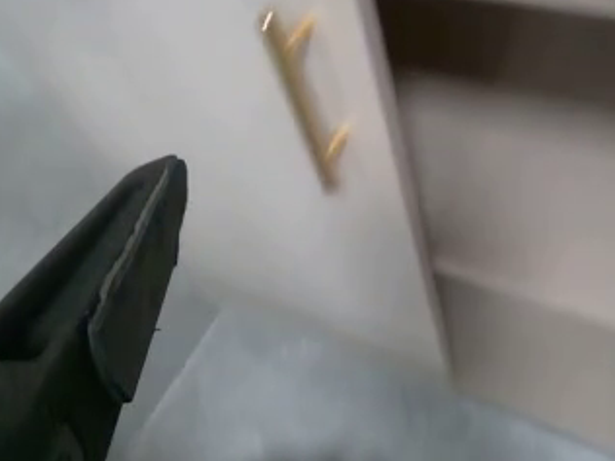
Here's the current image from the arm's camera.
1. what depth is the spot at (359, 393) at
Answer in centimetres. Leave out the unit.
95.5
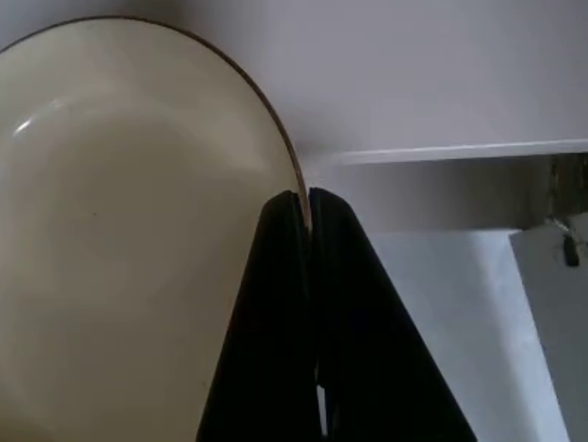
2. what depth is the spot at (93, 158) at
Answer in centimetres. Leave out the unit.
16.7
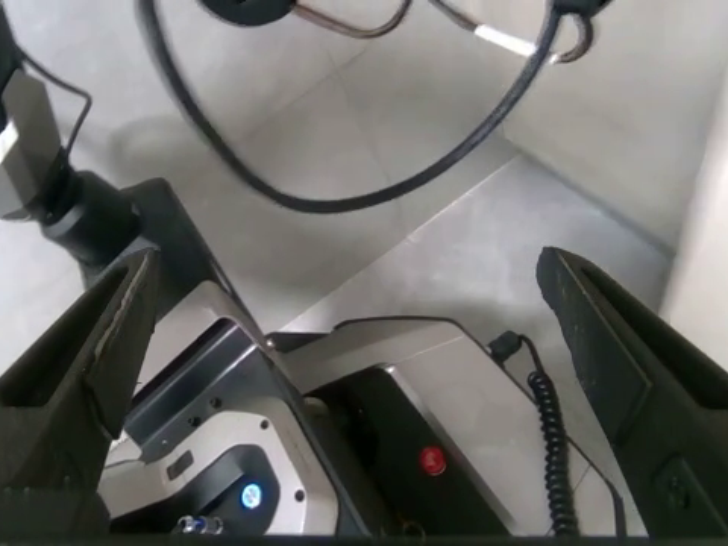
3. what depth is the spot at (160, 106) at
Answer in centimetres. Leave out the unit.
63.5
